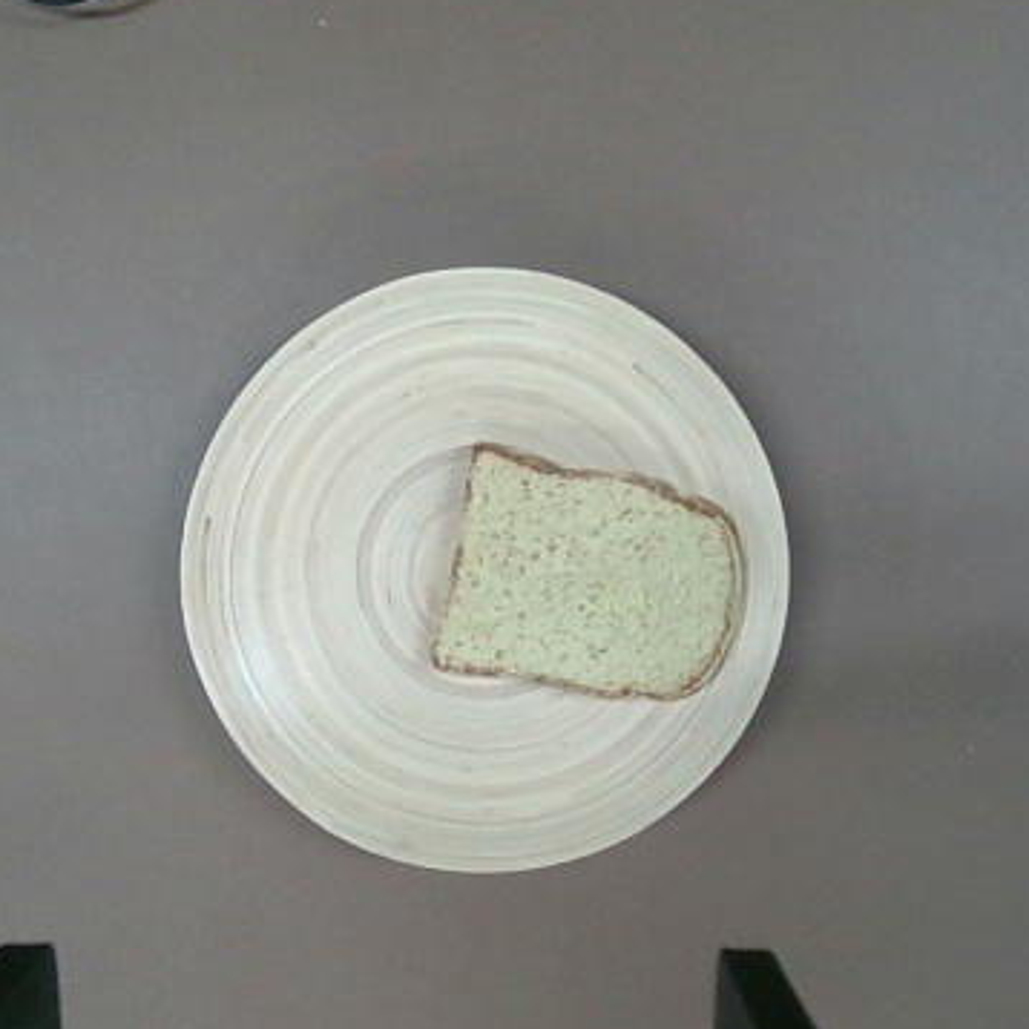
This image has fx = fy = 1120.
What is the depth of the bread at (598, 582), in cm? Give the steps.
Actual size ≈ 14.0 cm
Opposite edges: (457, 555), (737, 610)
Apparent size = sqrt((737 - 457)^2 + (610 - 555)^2) = 285 px
Distance = focal length * actual size / apparent size = 1120 * 14.0 / 285 = 55.0 cm
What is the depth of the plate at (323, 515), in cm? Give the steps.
Actual size ≈ 30.2 cm
Opposite edges: (182, 570), (788, 570)
Apparent size = 788 - 182 = 606 px
Distance = focal length * actual size / apparent size = 1120 * 30.2 / 606 = 55.8 cm
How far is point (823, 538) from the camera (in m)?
0.584
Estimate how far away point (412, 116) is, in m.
0.570
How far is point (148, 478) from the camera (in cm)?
60.0
